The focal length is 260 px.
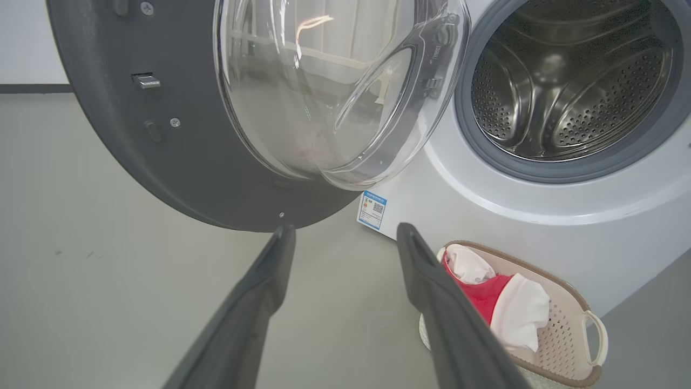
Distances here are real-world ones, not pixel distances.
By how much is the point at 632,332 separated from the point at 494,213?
1.074 feet

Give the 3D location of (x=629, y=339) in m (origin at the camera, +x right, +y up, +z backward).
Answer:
(0.537, -0.253, -0.465)

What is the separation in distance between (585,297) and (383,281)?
0.395m

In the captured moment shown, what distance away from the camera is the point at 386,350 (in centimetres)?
49.8

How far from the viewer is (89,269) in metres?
0.507

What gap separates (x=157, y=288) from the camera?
512mm

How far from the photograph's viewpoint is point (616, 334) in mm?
476

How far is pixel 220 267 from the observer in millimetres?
562

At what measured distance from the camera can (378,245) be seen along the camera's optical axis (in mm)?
690

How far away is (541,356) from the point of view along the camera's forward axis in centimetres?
48.1

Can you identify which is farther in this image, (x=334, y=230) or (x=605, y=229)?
(x=334, y=230)

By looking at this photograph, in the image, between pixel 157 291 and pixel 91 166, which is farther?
pixel 91 166

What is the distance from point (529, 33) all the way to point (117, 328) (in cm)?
106.5

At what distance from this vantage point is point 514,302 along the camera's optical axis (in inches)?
18.08

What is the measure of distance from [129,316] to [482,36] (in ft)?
2.556

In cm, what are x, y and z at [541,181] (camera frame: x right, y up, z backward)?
(36.0, 4.7, -47.6)

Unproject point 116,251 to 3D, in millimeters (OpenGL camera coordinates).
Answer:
(-496, -97, -548)

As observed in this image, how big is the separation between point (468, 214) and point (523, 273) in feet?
0.518

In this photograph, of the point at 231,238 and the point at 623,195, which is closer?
the point at 623,195

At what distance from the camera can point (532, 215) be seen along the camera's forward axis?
0.503 m

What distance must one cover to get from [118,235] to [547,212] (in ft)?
2.958
